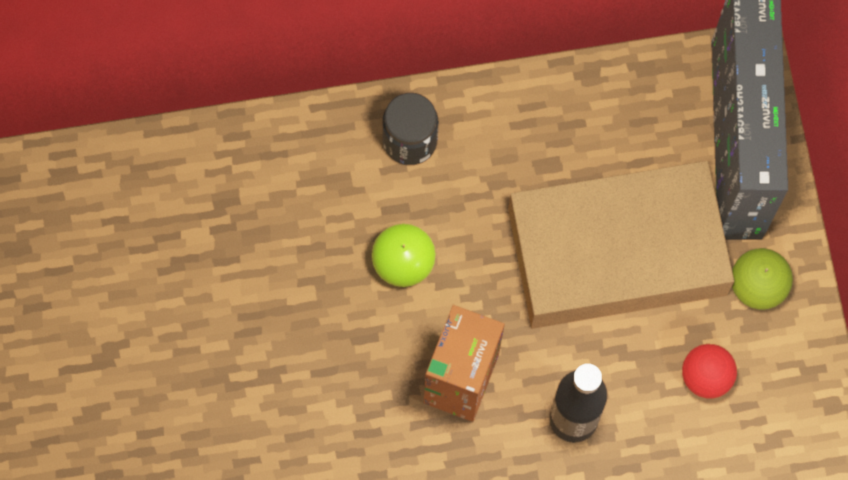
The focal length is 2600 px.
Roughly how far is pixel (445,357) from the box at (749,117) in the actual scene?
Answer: about 0.45 metres
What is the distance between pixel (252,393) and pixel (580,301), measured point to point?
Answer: about 0.41 metres
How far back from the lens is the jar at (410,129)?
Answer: about 3.16 metres
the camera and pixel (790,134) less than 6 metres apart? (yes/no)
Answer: yes
